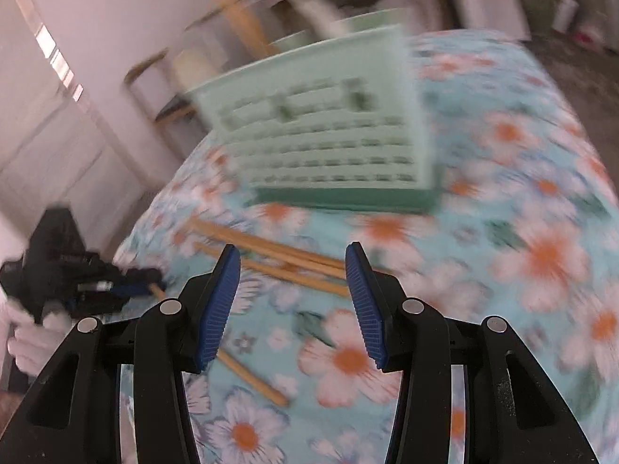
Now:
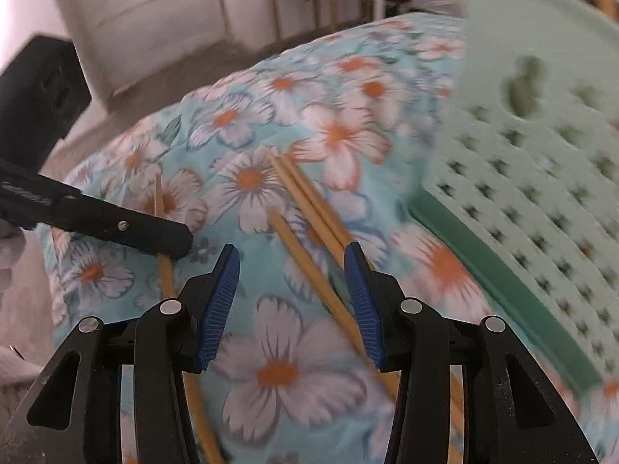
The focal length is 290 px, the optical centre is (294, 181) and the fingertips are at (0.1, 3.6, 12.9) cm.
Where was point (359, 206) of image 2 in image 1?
[230, 215]
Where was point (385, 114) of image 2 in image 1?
[230, 168]
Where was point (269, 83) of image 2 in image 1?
[171, 191]
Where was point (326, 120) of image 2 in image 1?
[202, 189]
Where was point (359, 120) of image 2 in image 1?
[218, 179]
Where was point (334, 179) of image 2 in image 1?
[215, 213]
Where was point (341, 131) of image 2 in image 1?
[210, 190]
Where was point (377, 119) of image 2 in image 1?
[227, 173]
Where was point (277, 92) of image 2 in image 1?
[176, 193]
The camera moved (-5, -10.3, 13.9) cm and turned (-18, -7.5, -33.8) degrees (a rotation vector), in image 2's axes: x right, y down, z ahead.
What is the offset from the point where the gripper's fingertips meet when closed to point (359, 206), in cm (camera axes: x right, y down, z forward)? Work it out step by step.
Match in image 1: (230, 215)
Lens distortion: small
With the camera's turn undone = (230, 215) rotated by (18, 7.5, 33.8) degrees = (284, 97)
Disparity in y = 97 - 206 = -109 px
Pixels from centre = 97 - 181 = -84 px
Depth = (focal length * move down - pixels from centre * move ahead) / disparity = (290 * (-10.3) - (-84) * 13.9) / (-109) = (-2987 - (-1167.6)) / (-109) = -1819.4 / (-109) = 16.7 cm
Right of the camera ~ 3.9 cm
Down from the camera ~ 1.5 cm
From the fingertips = (right, down, depth) - fingertips = (3.9, 1.5, 16.7) - (0.1, 3.6, 12.9) = (3.8, -2.1, 3.8) cm
Would closing now pinch that exact spot? no
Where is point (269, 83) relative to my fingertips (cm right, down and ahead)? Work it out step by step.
Match in image 1: (171, 191)
Lens distortion: too large to triangulate
Depth ~ 23.9 cm
Right of the camera ~ -2.1 cm
Down from the camera ~ -8.5 cm
From the fingertips = (right, down, depth) - fingertips = (-2.1, -8.5, 23.9) - (0.1, 3.6, 12.9) = (-2.2, -12.1, 11.0) cm
Would closing now pinch that exact spot? no
